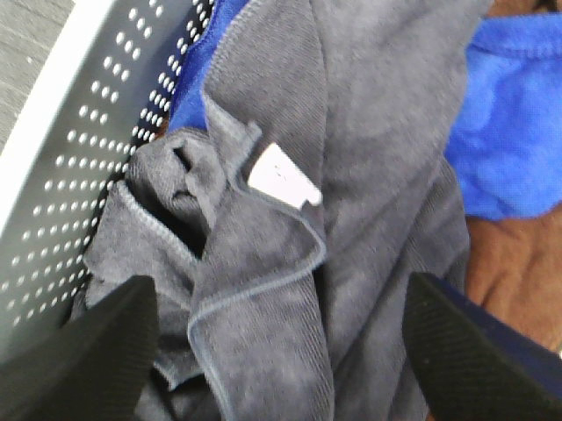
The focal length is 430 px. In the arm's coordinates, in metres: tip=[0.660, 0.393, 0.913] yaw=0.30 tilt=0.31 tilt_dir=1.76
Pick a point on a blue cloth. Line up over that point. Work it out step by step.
Blue cloth: at (504, 149)
Going straight down, the gripper lands at: (269, 249)
Error right in the image ~ 0.124 m
Error up in the image ~ 0.050 m
Image right, in the arm's axes = (cos(yaw), sin(yaw)) = (cos(0.30), sin(0.30)) = (0.955, 0.296)
Image up, in the arm's axes = (-sin(yaw), cos(yaw)) = (-0.296, 0.955)
Move = error right * image right + error up * image up = 0.124 * (0.955, 0.296) + 0.050 * (-0.296, 0.955) = (0.104, 0.084) m
New position = tip + move = (0.660, 0.393) + (0.104, 0.084) = (0.764, 0.477) m
Distance to move = sqrt(0.104**2 + 0.084**2) = 0.134 m
Already lined up (within 0.02 m)? 0.134 >= 0.02, so no
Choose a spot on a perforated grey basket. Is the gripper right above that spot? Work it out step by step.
Perforated grey basket: at (111, 69)
Going straight down, the gripper lands at: (269, 249)
Error right in the image ~ -0.064 m
Error up in the image ~ 0.075 m
Image right, in the arm's axes = (cos(yaw), sin(yaw)) = (cos(0.30), sin(0.30)) = (0.955, 0.296)
Image up, in the arm's axes = (-sin(yaw), cos(yaw)) = (-0.296, 0.955)
Move = error right * image right + error up * image up = -0.064 * (0.955, 0.296) + 0.075 * (-0.296, 0.955) = (-0.083, 0.053) m
New position = tip + move = (0.660, 0.393) + (-0.083, 0.053) = (0.577, 0.446) m
Distance to move = sqrt((-0.083)**2 + 0.053**2) = 0.098 m
Lined up (within 0.02 m)? 0.098 >= 0.02, so no
